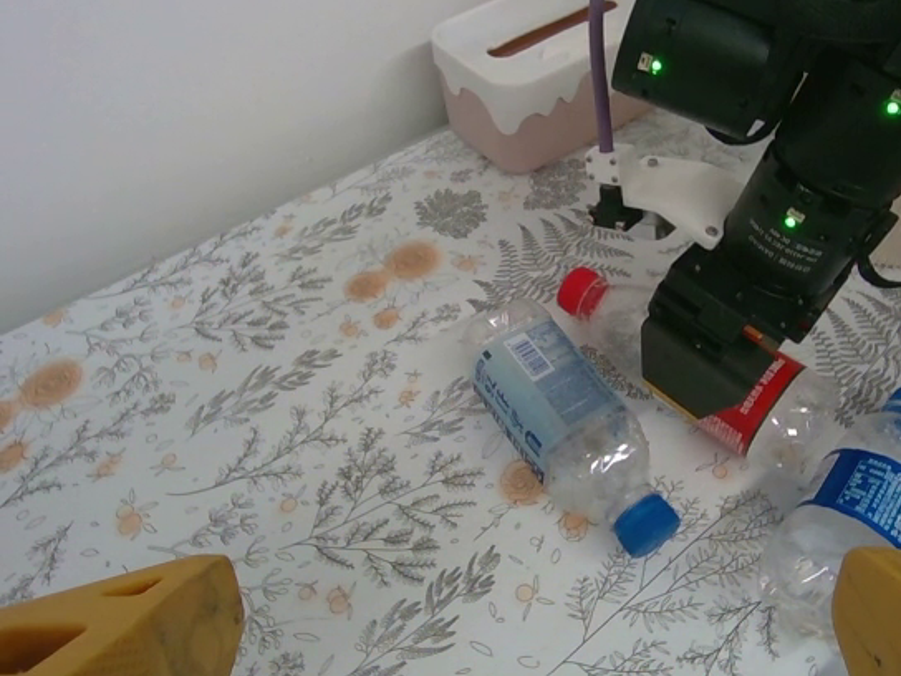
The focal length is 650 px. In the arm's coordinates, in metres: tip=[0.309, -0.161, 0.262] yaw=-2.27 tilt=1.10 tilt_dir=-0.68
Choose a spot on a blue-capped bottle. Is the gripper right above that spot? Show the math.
Blue-capped bottle: at (554, 416)
Where the gripper would land: below the picture
Error right in the picture ≈ 0.000 m
Error up in the picture ≈ 0.153 m
Picture right, in the arm's axes = (cos(yaw), sin(yaw)) = (cos(-2.27), sin(-2.27)) = (-0.644, -0.765)
Picture up, in the arm's axes = (-sin(yaw), cos(yaw)) = (0.765, -0.644)
Move = error right × picture right + error up × picture up = 0.000 × (-0.644, -0.765) + 0.153 × (0.765, -0.644) = (0.117, -0.099) m
Goal = tip + move = (0.309, -0.161) + (0.117, -0.099) = (0.426, -0.260) m
Length of the move = √(0.117² + (-0.099)²) = 0.153 m
Lined up (within 0.02 m)? 0.153 ≥ 0.02, so no
